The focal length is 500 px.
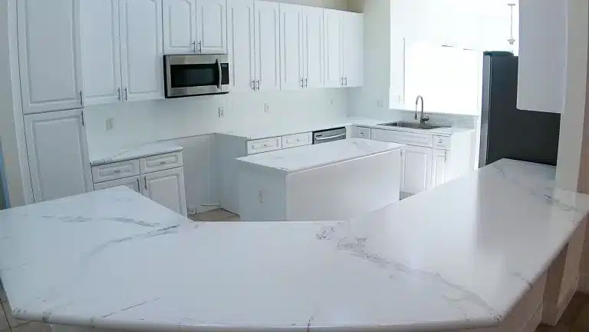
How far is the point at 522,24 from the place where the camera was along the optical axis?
8.39 ft

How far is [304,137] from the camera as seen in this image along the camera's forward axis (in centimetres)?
575

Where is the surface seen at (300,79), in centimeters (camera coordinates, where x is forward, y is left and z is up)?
(604, -7, 103)

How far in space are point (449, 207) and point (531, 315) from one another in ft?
2.32

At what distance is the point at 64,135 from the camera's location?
3.94 meters

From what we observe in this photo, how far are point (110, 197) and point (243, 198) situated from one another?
1.62m

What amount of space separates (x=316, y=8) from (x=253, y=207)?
3070 millimetres

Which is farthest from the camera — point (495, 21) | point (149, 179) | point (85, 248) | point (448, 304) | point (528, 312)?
point (495, 21)

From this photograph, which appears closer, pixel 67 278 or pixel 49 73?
pixel 67 278

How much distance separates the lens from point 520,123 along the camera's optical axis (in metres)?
3.10

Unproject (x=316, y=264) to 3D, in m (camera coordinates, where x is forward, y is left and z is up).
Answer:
(1.67, -0.07, -0.33)

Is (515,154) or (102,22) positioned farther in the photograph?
(102,22)

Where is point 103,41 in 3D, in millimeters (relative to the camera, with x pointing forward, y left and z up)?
(4352, 1653, 1070)

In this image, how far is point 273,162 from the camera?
3.93 meters

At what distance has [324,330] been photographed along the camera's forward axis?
128 centimetres

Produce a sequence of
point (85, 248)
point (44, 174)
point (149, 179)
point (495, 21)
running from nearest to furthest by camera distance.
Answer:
point (85, 248) < point (44, 174) < point (149, 179) < point (495, 21)

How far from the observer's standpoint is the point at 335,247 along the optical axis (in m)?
1.83

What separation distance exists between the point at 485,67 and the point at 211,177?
3342 millimetres

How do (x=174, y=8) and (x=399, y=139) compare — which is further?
(x=399, y=139)

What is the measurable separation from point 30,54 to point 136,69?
3.53ft

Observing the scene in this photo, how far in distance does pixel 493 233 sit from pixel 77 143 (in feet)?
10.8

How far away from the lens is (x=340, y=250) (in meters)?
1.80

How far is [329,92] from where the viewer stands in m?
6.90
